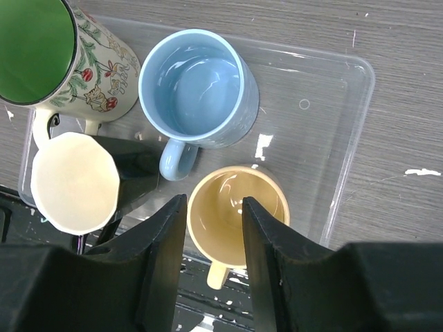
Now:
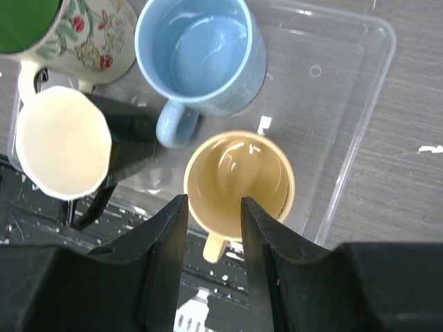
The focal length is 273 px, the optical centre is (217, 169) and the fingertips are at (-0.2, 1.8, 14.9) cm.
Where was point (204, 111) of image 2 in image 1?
[203, 145]
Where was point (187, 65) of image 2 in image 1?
[186, 102]
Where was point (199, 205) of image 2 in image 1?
[202, 235]
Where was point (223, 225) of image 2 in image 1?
[225, 253]
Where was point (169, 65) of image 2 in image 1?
[170, 103]
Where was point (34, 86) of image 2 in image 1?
[47, 130]
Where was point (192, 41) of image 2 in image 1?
[189, 81]
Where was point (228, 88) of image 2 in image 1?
[225, 126]
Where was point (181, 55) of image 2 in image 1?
[179, 94]
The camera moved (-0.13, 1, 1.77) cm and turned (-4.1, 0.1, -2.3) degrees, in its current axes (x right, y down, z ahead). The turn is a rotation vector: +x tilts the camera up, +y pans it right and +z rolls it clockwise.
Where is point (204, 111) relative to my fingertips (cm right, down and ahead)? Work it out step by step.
Same point in image 1: (203, 145)
Lens distortion: small
Without the rotation = (203, 145) rotated by (4.1, -0.1, 2.3) degrees = (204, 125)
Parallax in y = 125 − 111 = 14 px
Pixels from centre = 125 − 169 = -44 px
Depth = (focal length × move down − pixels from centre × move ahead) ÷ parallax = (273 × 1 − (-44) × 1.77) ÷ 14 = (273 − (-77.88)) ÷ 14 = 350.88 ÷ 14 = 25.1 cm
Right of the camera = (x − centre x) × depth ÷ focal length = (204 − 217) × 25.1 ÷ 273 = -1.2 cm
Down from the camera = (y − centre y) × depth ÷ focal length = (111 − 169) × 25.1 ÷ 273 = -5.3 cm
Offset = (right, down, depth) − fingertips = (-1.2, -5.3, 25.1) − (-0.2, 1.8, 14.9) = (-1.0, -7.1, 10.2) cm
Would the fingertips close on that exact spot? no
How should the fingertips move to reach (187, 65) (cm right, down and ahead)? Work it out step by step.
Same point in image 1: (186, 102)
Lens distortion: small
Without the rotation = (186, 102) rotated by (4.1, -0.1, 2.3) degrees = (188, 80)
Parallax in y = 80 − 65 = 15 px
Pixels from centre = 80 − 169 = -89 px
Depth = (focal length × move down − pixels from centre × move ahead) ÷ parallax = (273 × 1 − (-89) × 1.77) ÷ 15 = (273 − (-157.53)) ÷ 15 = 430.53 ÷ 15 = 28.7 cm
Right of the camera = (x − centre x) × depth ÷ focal length = (187 − 217) × 28.7 ÷ 273 = -3.2 cm
Down from the camera = (y − centre y) × depth ÷ focal length = (65 − 169) × 28.7 ÷ 273 = -10.9 cm
Offset = (right, down, depth) − fingertips = (-3.2, -10.9, 28.7) − (-0.2, 1.8, 14.9) = (-3.0, -12.7, 13.8) cm
Would the fingertips close on that exact spot? no
